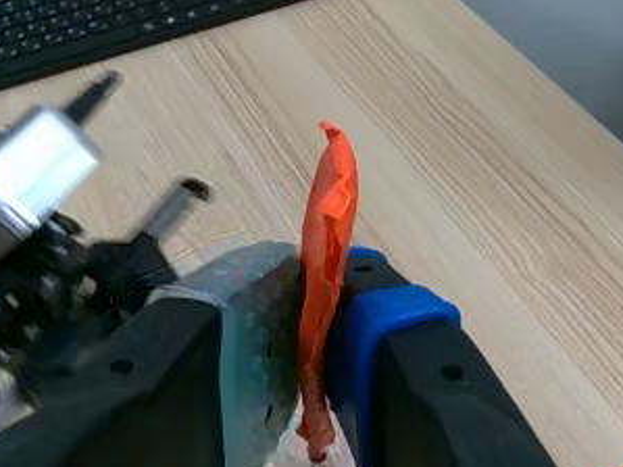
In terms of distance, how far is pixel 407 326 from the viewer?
0.333 ft

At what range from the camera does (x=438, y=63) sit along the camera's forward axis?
2.208ft

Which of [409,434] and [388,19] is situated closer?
[409,434]

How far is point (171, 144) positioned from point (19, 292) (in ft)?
1.072

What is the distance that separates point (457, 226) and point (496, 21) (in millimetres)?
439

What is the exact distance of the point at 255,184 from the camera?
23.58 inches

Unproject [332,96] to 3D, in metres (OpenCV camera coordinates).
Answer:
(0.018, -0.108, 0.655)

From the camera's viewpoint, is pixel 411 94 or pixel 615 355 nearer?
pixel 615 355

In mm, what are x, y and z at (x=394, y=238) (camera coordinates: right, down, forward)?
(57, 4, 554)

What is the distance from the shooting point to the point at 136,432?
0.270 feet

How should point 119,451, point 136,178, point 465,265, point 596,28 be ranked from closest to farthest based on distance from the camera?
point 119,451 < point 465,265 < point 136,178 < point 596,28

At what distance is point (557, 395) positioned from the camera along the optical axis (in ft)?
1.520

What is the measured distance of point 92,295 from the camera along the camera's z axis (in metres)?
0.324

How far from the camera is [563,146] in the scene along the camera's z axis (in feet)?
1.960

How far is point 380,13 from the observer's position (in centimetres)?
72.3

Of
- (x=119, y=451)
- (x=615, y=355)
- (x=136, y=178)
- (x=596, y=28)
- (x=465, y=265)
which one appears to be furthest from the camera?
(x=596, y=28)

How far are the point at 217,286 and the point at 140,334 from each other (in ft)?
0.048

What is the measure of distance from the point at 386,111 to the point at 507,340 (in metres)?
0.227

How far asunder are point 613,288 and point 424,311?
0.446 meters

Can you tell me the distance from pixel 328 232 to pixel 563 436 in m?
0.380

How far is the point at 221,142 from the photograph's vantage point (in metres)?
0.631

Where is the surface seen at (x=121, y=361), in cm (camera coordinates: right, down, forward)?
(-2.0, 1.4, 9.1)
